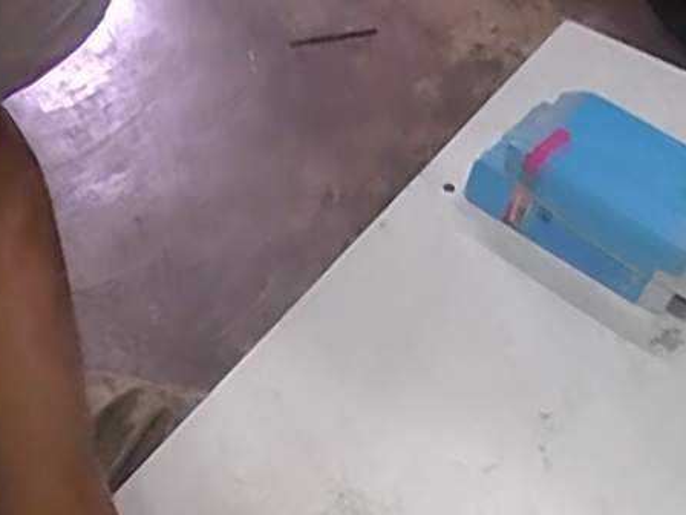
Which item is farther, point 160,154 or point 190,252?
point 160,154

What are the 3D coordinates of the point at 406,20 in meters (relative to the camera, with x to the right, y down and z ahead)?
(0.134, -0.499, 1.813)

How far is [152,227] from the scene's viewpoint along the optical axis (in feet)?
4.677

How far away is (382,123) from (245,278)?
443 millimetres

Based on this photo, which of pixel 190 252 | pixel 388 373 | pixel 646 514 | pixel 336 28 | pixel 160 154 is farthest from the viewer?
pixel 336 28

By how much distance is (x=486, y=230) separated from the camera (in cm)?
55.7

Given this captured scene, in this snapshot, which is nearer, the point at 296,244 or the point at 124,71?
the point at 296,244

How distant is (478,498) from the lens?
43.8 centimetres

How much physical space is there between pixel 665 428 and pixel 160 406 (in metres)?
0.293

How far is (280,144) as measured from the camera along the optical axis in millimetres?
1589

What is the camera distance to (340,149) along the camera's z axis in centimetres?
157.2

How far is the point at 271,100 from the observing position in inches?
65.45

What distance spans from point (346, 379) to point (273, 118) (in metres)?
1.203

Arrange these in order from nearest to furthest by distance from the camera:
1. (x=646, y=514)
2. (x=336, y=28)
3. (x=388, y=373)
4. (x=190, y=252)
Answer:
1. (x=646, y=514)
2. (x=388, y=373)
3. (x=190, y=252)
4. (x=336, y=28)

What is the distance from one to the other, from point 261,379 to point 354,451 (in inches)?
2.55

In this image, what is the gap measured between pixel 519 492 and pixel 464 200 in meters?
0.208

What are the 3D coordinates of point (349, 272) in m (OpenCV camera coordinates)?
(0.004, 0.009, 0.526)

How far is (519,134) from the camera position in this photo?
1.791ft

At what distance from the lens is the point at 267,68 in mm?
1712

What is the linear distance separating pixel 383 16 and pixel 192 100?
466 millimetres

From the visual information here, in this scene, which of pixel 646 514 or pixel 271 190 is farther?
pixel 271 190

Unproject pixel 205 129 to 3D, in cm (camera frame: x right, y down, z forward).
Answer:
(-25.2, -23.5, 159.9)

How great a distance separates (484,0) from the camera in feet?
6.039
